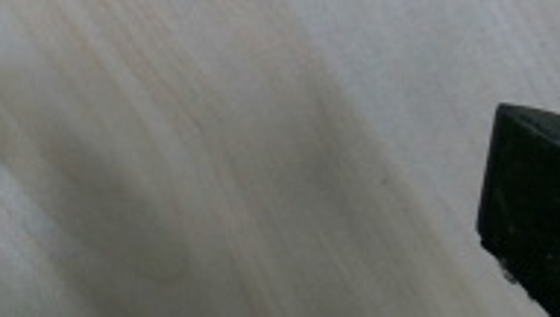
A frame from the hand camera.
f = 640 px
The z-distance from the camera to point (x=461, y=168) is 13.7 centimetres.
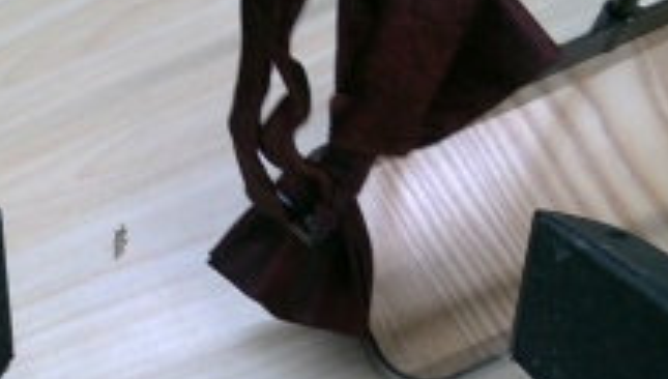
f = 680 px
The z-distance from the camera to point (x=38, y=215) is 28.8 centimetres.
